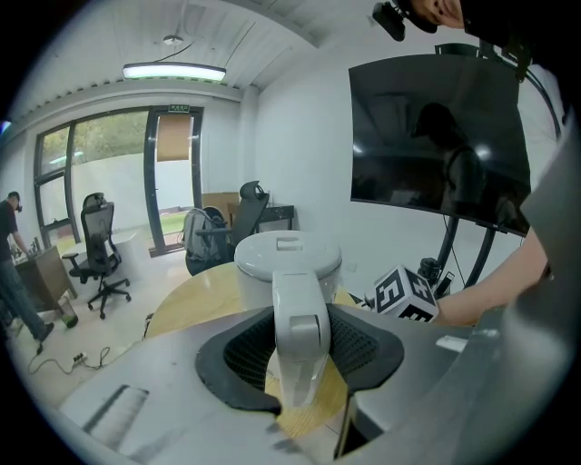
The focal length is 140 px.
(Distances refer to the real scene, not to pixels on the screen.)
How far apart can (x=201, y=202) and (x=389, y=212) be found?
259.4 centimetres

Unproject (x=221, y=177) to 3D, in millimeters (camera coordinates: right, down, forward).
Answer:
(-1175, -923, 2014)

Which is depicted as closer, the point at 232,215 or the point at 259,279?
the point at 259,279

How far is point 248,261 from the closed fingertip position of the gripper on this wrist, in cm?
6.1

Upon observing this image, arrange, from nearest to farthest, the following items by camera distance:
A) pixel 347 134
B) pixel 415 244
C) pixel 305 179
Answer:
pixel 415 244 → pixel 347 134 → pixel 305 179

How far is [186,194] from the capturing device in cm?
192.5

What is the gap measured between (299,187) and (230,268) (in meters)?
1.14

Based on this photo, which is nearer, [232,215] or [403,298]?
[403,298]

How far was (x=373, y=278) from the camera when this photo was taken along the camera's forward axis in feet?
3.23

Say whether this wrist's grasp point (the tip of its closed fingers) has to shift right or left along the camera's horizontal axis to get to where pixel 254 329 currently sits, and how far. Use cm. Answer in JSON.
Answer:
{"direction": "left", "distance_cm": 3.1}

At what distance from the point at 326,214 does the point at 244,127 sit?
73.31 inches

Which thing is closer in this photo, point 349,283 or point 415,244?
point 415,244

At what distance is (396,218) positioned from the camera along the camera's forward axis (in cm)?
80.0

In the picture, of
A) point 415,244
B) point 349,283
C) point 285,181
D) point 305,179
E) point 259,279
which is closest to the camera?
point 259,279

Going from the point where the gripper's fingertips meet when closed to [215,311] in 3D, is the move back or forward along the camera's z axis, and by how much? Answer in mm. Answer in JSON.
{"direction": "forward", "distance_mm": 203}

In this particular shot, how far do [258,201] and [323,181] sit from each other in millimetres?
603

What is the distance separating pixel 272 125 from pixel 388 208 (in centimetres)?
169.7

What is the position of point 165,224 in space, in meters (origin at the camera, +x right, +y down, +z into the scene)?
(-2.155, -0.149, 1.817)

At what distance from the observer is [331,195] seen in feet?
3.75

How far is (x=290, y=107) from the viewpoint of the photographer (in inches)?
49.28

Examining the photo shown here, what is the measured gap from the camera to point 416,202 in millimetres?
408

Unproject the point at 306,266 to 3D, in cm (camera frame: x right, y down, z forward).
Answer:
(1.2, 3.0, 12.3)

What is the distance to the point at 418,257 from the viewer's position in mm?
721

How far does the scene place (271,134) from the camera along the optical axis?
1560 millimetres

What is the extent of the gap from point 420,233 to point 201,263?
1515 mm

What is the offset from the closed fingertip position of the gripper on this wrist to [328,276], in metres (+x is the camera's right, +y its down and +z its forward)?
(0.025, -0.013, 0.014)

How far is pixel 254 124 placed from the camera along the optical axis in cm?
179.3
